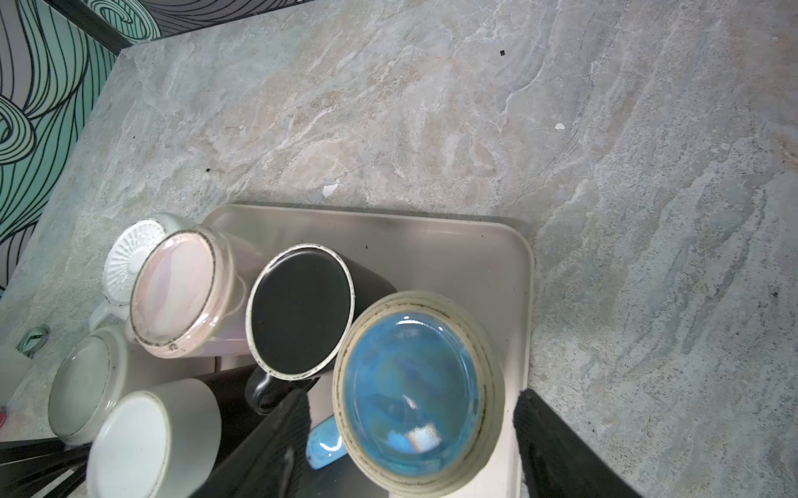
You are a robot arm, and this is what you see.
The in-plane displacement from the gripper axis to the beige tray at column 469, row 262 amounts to 0.056 metres right and 0.038 metres down.
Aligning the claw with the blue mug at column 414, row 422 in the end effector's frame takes 0.003 metres right and 0.035 metres down.
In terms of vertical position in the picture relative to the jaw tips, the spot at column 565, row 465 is further down.
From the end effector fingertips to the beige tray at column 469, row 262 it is 0.174 metres.
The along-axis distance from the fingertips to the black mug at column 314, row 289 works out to 0.090 metres.
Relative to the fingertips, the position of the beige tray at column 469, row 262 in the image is higher.
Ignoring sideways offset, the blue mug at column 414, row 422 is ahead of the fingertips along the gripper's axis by 0.018 metres.
